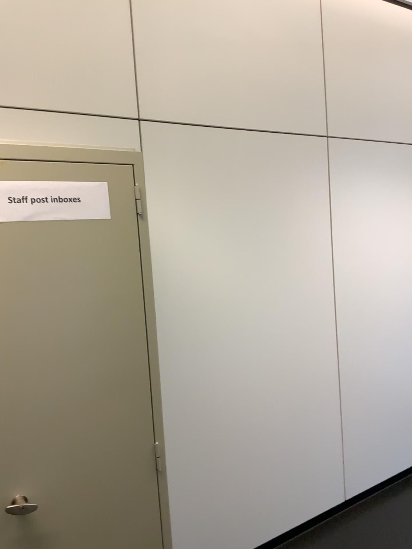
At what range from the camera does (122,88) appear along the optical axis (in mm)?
1873

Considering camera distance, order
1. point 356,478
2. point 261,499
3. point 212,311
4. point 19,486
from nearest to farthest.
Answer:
1. point 19,486
2. point 212,311
3. point 261,499
4. point 356,478

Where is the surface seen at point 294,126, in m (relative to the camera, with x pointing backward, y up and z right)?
(-2.39, 0.75, 0.47)

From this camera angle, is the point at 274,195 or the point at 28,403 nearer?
the point at 28,403

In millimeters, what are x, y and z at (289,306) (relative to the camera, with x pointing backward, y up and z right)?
(-2402, -201, 445)

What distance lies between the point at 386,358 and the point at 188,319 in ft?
4.74

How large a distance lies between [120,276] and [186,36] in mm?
1271

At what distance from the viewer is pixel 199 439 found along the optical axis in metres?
2.11

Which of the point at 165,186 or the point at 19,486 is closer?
the point at 19,486

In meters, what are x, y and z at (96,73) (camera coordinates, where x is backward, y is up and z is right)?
(-1.81, 0.78, -0.43)

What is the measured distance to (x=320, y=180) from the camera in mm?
2508

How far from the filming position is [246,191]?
2236 millimetres

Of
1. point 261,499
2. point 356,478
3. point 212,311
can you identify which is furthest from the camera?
point 356,478

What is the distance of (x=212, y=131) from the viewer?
2121mm

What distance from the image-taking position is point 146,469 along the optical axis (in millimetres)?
1418

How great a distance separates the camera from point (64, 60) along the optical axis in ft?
5.72

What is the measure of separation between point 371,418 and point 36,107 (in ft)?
8.10

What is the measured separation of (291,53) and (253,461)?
209 centimetres

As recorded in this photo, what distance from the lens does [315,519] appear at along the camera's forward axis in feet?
8.27

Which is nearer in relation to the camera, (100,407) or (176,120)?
(100,407)

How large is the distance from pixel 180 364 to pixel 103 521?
80 cm

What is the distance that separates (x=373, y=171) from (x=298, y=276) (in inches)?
34.0

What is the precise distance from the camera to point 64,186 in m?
1.26
